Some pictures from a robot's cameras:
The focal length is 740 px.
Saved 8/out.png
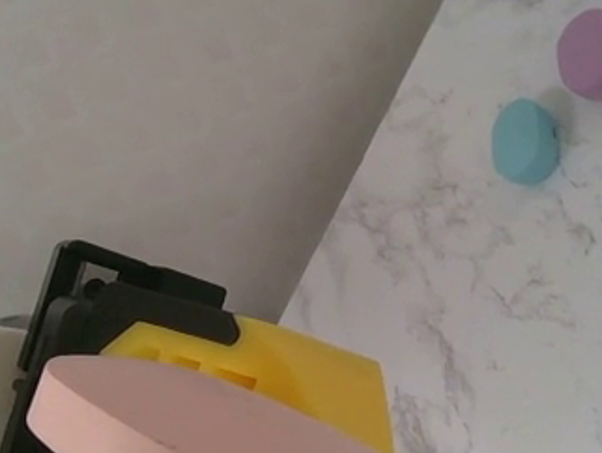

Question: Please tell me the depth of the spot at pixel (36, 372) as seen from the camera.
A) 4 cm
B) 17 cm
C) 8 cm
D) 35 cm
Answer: B

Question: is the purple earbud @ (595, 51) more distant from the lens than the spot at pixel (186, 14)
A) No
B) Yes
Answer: A

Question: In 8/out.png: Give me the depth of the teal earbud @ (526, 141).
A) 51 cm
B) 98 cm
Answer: A

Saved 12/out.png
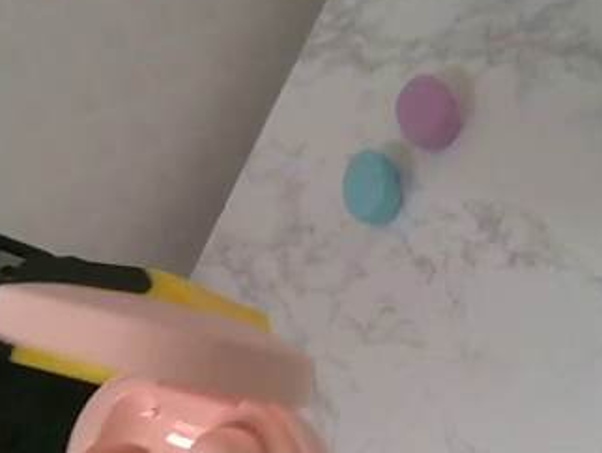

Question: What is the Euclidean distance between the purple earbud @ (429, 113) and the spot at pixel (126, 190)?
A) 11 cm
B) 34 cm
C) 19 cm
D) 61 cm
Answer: B

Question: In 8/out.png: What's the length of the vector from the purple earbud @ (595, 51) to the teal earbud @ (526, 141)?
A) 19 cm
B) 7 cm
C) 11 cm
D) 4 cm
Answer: B

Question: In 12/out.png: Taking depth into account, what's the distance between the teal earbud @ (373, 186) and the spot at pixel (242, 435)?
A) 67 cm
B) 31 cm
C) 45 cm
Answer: C

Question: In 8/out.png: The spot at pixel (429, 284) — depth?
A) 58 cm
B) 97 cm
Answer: A

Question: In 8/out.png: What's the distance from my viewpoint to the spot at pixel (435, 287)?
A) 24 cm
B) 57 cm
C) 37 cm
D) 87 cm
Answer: B

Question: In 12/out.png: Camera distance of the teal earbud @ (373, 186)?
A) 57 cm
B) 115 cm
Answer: A

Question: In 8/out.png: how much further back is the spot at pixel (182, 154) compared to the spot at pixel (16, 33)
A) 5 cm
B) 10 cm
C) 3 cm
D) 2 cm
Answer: B

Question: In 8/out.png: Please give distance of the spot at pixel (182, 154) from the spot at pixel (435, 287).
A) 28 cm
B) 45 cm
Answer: A

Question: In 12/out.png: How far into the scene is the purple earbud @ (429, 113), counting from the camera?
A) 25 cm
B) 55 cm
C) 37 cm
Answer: B

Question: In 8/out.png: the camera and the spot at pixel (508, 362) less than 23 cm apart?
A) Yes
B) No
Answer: B

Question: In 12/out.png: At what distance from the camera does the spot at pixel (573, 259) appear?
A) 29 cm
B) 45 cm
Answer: B

